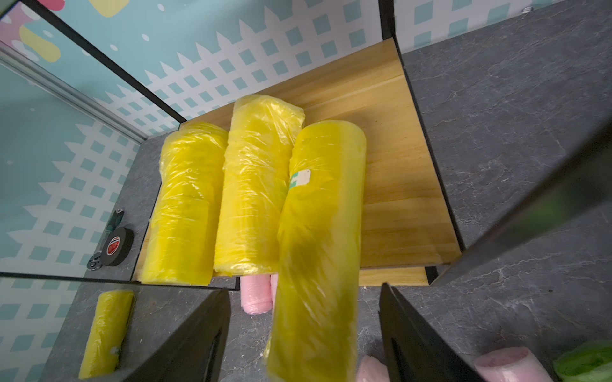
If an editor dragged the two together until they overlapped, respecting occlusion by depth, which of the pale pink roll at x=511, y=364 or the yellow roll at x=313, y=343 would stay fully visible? the yellow roll
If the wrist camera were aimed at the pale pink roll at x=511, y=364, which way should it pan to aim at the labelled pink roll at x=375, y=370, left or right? left
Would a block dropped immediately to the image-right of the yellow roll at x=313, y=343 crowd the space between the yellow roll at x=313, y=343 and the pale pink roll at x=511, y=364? yes
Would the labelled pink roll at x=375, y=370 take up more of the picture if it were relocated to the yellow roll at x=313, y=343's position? yes
